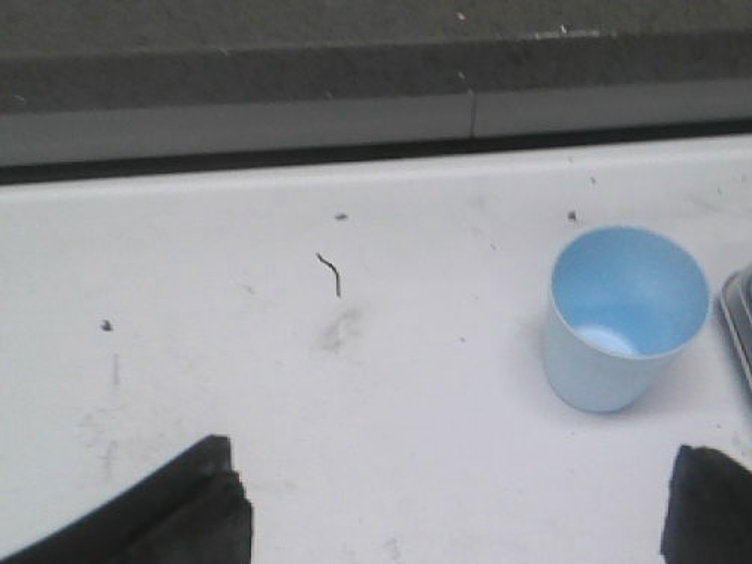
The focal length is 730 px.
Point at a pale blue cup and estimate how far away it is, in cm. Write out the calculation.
Location: (627, 290)
Endpoints: (549, 380), (673, 244)
Span in pixels = √((673 - 549)² + (380 - 244)²) = 184 px
True span ≈ 9.4 cm
Distance from the camera = focal length · true span / span in pixels = 730 · 9.4 / 184 = 37.3 cm
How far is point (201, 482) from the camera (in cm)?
9.5
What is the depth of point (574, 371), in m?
0.359
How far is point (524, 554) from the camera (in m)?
0.354
